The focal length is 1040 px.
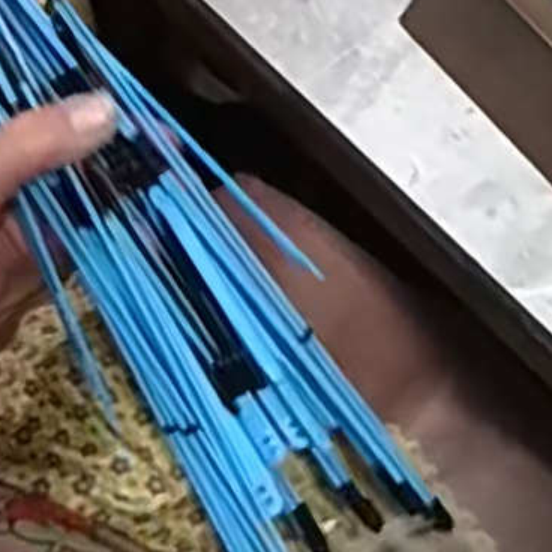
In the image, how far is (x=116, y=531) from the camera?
0.508 m

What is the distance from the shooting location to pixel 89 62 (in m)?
0.412

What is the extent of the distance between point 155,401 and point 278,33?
0.163m

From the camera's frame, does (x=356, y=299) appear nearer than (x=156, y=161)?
No

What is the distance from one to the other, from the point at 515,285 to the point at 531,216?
0.026 m

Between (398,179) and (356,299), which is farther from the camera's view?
(356,299)

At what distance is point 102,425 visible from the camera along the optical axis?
50.9 centimetres

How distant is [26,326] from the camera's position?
56.9 cm

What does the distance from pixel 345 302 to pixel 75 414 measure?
0.144 metres

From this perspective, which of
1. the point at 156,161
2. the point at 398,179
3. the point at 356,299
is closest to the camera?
the point at 398,179

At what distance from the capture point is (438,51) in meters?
0.381

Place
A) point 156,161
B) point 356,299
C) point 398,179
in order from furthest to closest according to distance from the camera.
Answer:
point 356,299 → point 156,161 → point 398,179

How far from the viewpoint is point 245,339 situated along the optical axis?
457 mm

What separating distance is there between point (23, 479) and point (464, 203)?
0.799 ft

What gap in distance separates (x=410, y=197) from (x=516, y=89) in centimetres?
5.4

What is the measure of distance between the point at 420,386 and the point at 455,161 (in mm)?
214

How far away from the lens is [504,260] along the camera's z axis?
0.376 m

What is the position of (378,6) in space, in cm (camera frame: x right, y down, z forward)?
(3.9, -10.2, 39.0)

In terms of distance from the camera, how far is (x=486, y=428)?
541 mm

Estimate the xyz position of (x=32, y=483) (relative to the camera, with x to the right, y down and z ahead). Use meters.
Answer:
(-0.112, 0.095, 0.485)

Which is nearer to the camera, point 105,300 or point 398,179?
point 398,179

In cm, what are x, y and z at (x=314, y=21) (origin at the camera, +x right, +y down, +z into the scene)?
(1.5, -9.7, 39.0)

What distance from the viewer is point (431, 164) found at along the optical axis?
0.380m
